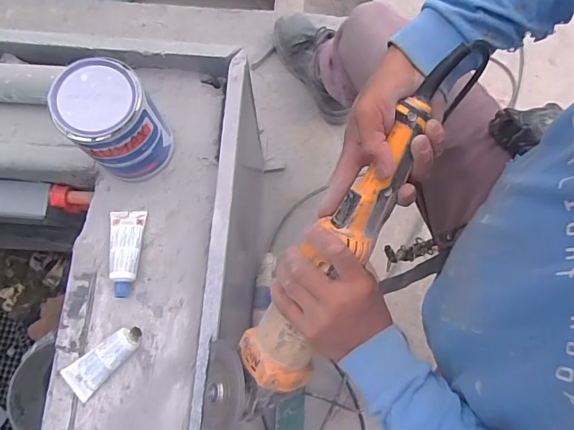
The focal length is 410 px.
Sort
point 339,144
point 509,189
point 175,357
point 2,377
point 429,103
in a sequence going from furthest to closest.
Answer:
point 2,377 → point 339,144 → point 175,357 → point 429,103 → point 509,189

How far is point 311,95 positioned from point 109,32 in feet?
2.00

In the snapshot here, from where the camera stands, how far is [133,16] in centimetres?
112.6

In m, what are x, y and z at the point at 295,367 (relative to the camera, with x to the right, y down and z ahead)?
(0.009, 0.155, 0.416)

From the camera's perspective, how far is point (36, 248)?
1636mm

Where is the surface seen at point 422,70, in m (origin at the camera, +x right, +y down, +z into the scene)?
(0.118, -0.125, 0.356)

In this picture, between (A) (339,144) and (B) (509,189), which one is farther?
(A) (339,144)

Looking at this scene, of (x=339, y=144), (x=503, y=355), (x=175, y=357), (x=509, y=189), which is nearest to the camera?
(x=503, y=355)

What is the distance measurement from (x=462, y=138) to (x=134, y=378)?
48.4 cm

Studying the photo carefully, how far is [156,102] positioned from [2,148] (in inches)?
8.71

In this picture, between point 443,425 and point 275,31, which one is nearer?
point 443,425

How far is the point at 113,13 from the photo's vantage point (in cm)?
113.4

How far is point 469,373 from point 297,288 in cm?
15.4

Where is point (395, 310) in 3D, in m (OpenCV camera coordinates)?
(0.239, 0.211, 0.909)

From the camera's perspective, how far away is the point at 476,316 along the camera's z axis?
1.022 feet

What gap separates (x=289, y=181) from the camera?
98.2cm

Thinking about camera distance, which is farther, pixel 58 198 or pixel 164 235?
pixel 58 198

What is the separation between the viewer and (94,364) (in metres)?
0.48

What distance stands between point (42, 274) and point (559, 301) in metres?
1.82

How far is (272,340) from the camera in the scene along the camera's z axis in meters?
0.41

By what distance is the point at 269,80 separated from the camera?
1.05 meters

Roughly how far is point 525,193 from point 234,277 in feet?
2.19

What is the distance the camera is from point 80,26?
118.6 cm
